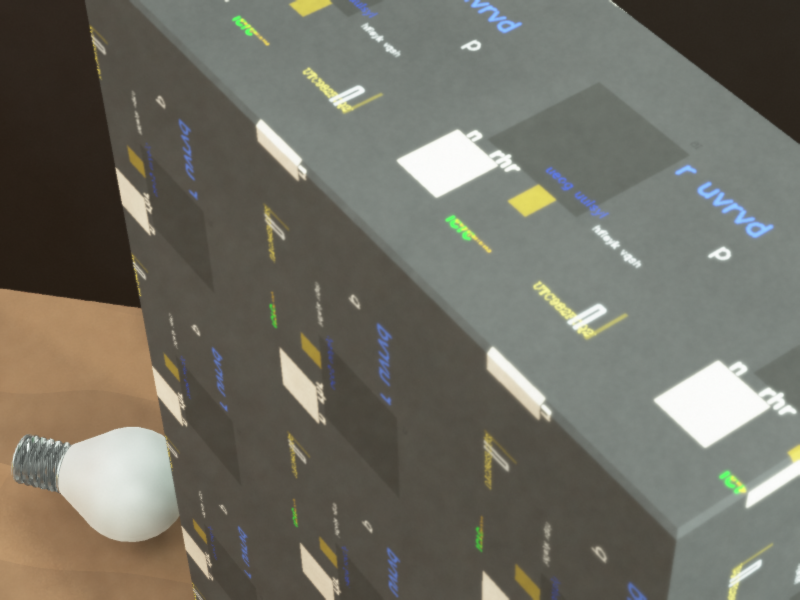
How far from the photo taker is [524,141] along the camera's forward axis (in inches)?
10.26

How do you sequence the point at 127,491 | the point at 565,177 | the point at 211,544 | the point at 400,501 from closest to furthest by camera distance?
the point at 565,177 → the point at 400,501 → the point at 211,544 → the point at 127,491

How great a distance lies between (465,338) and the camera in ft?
0.78

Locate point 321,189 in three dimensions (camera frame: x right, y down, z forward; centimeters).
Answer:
(-1.1, -1.5, 25.6)

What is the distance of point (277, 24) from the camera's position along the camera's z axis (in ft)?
0.92

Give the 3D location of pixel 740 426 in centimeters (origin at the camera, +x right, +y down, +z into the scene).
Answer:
(4.2, 1.6, 22.4)

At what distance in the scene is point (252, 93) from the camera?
269 millimetres

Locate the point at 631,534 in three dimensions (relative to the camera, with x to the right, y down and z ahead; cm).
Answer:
(2.8, 2.9, 22.3)

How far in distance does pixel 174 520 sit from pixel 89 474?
26 millimetres

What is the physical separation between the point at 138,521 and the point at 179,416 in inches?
4.21

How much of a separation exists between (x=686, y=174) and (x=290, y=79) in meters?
0.06

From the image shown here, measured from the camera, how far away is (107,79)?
0.31 metres

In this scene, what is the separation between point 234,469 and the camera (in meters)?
0.36

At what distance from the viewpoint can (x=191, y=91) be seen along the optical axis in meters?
0.28

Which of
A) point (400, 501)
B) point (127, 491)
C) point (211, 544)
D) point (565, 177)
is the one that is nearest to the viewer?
point (565, 177)

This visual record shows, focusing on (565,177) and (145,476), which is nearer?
(565,177)

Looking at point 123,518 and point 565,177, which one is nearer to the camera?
point 565,177

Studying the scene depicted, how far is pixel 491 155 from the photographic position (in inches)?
10.18

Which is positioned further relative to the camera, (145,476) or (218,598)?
(145,476)

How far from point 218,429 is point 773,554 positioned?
0.473ft

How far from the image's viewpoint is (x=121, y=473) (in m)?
0.47

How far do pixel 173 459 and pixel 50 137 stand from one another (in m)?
0.64

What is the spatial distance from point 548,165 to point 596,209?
0.01 meters
